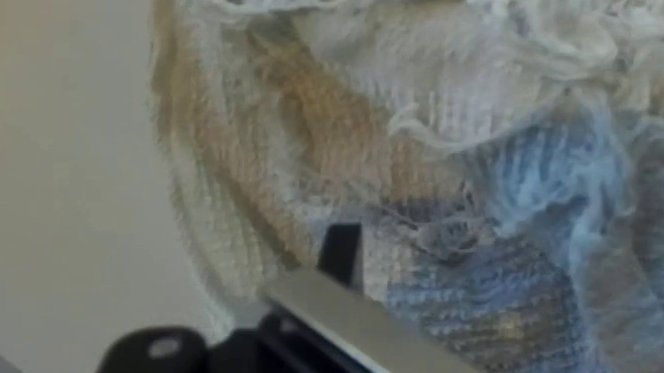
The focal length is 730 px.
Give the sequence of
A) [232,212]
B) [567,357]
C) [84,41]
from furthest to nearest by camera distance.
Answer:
1. [84,41]
2. [232,212]
3. [567,357]

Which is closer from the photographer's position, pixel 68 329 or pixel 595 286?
pixel 595 286

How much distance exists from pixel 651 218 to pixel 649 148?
0.017 meters

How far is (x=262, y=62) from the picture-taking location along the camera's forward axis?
189 mm

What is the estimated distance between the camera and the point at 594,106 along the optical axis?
14.6 cm

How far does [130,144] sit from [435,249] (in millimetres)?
161

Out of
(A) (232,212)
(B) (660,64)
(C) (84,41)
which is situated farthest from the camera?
(C) (84,41)

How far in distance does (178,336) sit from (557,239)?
0.091m

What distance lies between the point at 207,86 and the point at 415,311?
8.8cm

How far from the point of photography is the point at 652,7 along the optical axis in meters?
0.151

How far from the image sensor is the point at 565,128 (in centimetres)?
15.0

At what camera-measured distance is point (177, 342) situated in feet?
0.358

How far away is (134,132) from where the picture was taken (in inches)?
11.71

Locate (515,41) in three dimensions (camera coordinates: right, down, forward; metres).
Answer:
(0.039, -0.031, 0.149)

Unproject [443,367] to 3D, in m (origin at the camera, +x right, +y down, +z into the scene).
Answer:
(0.014, 0.023, 0.094)

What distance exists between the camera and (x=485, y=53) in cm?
15.3

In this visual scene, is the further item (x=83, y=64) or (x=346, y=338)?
(x=83, y=64)

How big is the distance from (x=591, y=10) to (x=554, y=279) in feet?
0.213

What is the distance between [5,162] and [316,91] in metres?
0.227

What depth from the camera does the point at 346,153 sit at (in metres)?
0.190

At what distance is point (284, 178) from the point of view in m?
0.205

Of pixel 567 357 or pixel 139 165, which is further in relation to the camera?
pixel 139 165

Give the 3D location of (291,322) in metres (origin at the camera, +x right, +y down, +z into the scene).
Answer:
(-0.006, 0.021, 0.114)
